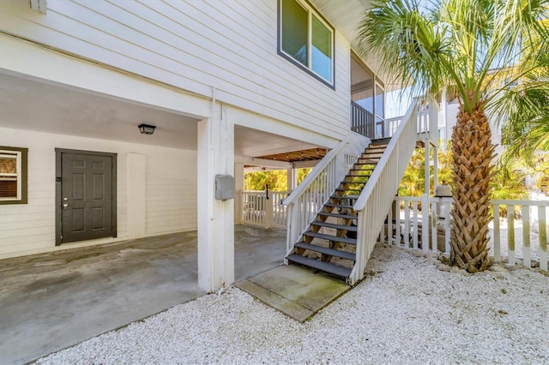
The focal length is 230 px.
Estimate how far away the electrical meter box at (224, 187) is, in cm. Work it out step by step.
Endpoints: (224, 174), (224, 200)
Physical size ~ 35.7 cm
Apparent size = 200 - 174 = 26 px
Distance from the camera = focal length * physical size / apparent size = 230 * 35.7 / 26 = 315.8 cm
